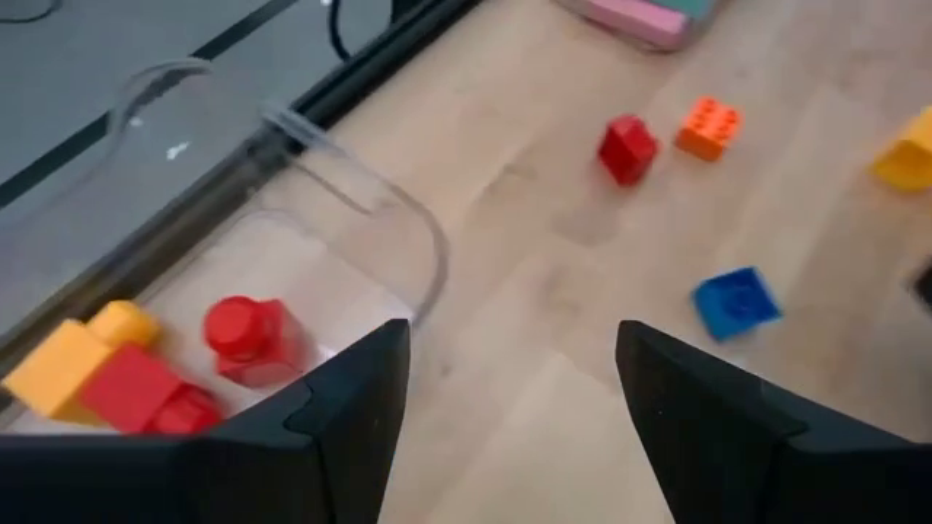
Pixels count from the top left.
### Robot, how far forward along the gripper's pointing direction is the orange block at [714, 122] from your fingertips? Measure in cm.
23

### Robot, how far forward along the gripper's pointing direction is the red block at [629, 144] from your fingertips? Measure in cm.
20

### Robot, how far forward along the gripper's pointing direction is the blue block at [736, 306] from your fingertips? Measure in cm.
14

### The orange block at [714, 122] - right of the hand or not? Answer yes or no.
Yes.

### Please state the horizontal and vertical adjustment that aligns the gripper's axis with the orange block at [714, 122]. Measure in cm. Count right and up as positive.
(15, 4)

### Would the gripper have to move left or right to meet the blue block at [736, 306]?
right

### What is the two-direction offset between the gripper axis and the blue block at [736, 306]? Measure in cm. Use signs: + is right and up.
(14, -5)

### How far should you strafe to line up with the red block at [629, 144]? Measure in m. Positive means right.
0.09

